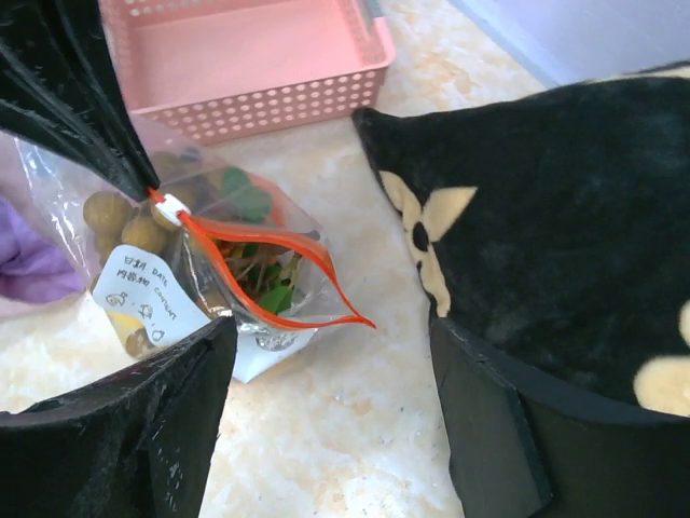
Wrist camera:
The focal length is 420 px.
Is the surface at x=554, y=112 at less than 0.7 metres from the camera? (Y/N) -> Y
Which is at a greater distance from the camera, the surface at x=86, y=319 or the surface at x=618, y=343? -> Comparing how far the surface at x=86, y=319 and the surface at x=618, y=343 are from the camera, the farther is the surface at x=86, y=319.
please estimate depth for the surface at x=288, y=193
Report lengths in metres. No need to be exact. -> The z-distance from the camera to the surface at x=288, y=193 is 0.47 metres.
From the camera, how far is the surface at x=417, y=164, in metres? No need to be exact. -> The surface at x=417, y=164 sits 0.38 metres from the camera.
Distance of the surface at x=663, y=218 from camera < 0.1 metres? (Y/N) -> N
